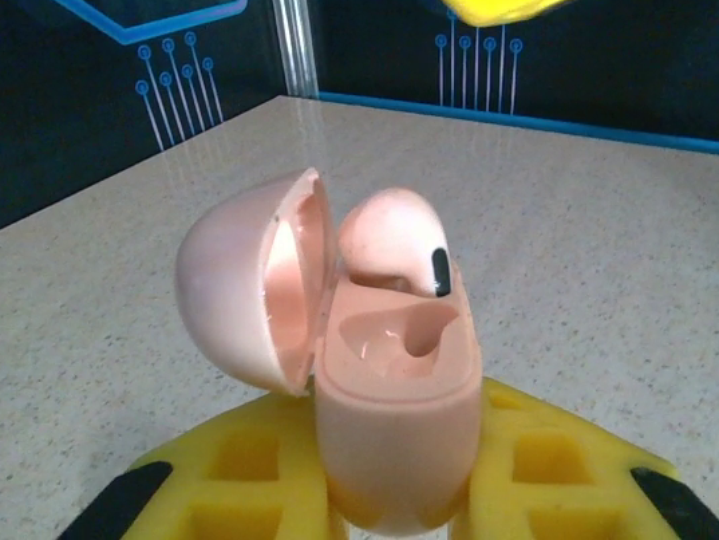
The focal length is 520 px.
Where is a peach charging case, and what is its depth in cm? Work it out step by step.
Position in the image: (272, 308)
Edges: (234, 197), (469, 473)
Apparent span = √((469 - 234)² + (473 - 197)²) = 362 px
True span ≈ 4.6 cm
Depth = focal length · true span / apparent span = 520 · 4.6 / 362 = 6.6 cm
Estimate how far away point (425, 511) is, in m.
0.062
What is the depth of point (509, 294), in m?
0.398
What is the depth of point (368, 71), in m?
0.829
